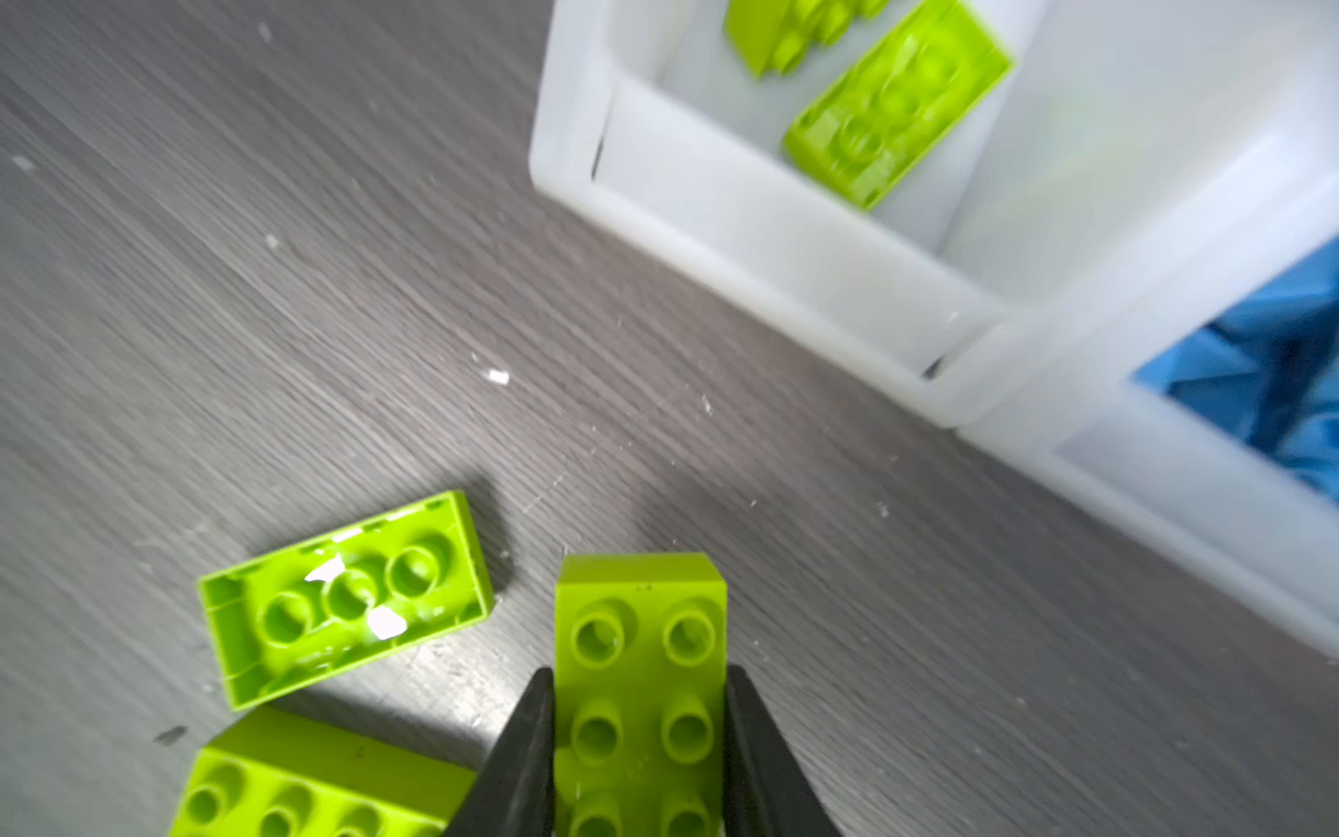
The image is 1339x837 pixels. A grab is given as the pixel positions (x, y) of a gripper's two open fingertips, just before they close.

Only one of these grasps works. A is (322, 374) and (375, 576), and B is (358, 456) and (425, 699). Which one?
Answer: B

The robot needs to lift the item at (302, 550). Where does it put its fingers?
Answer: [[339, 484], [398, 688]]

